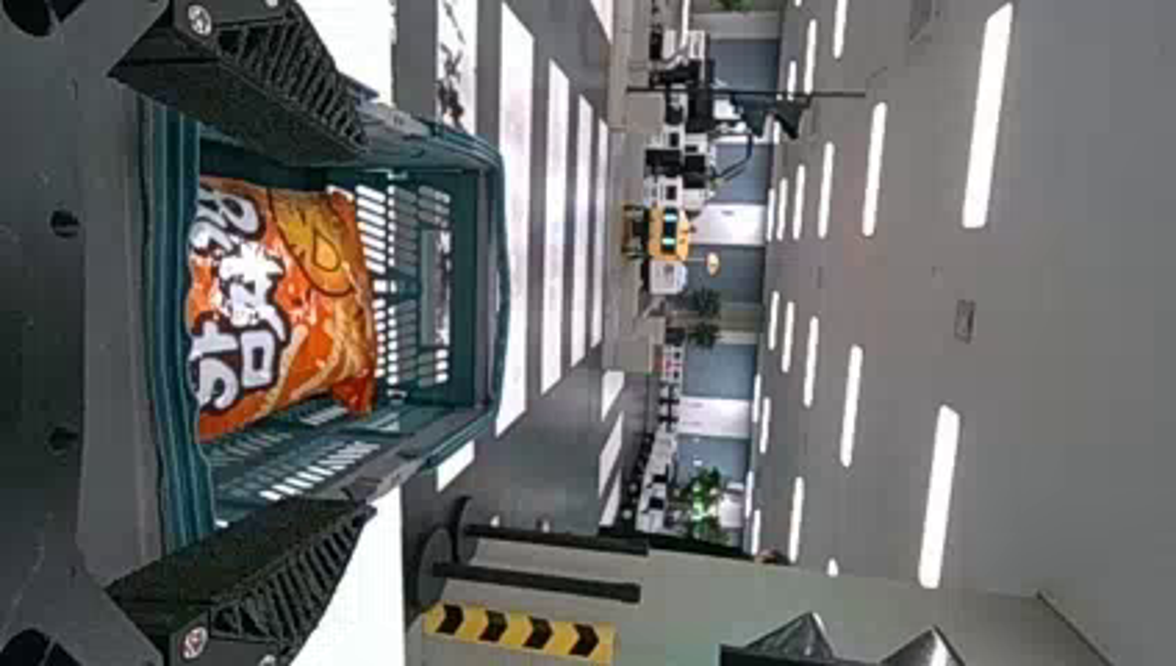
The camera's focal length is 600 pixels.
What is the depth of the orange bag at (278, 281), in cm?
35.4
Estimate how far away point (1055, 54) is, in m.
2.966
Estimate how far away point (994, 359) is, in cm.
336.4
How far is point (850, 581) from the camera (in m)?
2.899
